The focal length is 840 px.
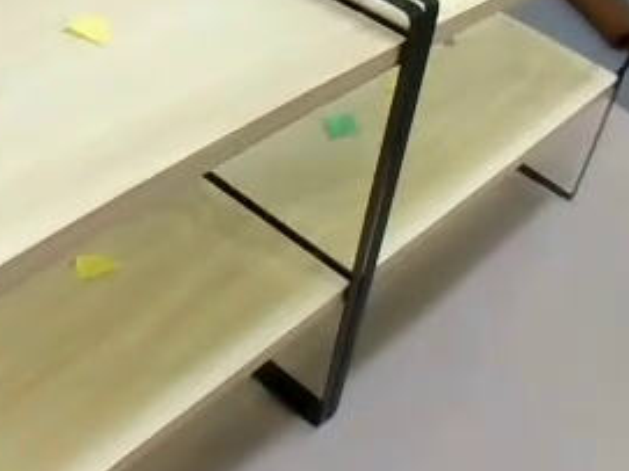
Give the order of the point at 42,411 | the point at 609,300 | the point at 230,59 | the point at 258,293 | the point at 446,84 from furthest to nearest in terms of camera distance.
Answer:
the point at 609,300 > the point at 446,84 > the point at 258,293 > the point at 42,411 > the point at 230,59

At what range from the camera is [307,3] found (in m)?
0.42

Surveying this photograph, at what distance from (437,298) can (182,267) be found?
11.89 inches

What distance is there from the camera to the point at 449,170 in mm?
628

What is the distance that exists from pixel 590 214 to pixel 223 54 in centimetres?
60.1

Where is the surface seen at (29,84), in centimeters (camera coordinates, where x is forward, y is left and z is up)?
(34.2, 12.0, 6.6)

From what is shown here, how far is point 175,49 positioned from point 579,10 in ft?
9.36

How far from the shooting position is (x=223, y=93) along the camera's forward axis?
1.155 feet

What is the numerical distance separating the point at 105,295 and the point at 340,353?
17.1 centimetres

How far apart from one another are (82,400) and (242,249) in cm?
15.1

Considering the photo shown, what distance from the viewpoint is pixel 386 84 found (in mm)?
703

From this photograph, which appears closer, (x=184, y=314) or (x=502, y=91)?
(x=184, y=314)

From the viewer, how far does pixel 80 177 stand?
30.4 centimetres

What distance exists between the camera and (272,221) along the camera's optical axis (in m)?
0.56

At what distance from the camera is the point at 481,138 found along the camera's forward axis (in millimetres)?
667

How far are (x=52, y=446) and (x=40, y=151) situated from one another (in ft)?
0.59

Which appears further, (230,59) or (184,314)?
(184,314)

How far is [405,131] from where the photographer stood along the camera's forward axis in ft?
1.48

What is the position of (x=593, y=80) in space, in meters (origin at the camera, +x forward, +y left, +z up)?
(0.759, -0.262, 0.149)

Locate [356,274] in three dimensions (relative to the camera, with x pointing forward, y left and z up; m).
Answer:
(0.521, -0.026, -0.024)

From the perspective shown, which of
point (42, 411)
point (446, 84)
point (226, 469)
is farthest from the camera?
point (446, 84)

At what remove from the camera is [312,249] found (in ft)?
1.80

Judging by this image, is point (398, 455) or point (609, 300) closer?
point (398, 455)
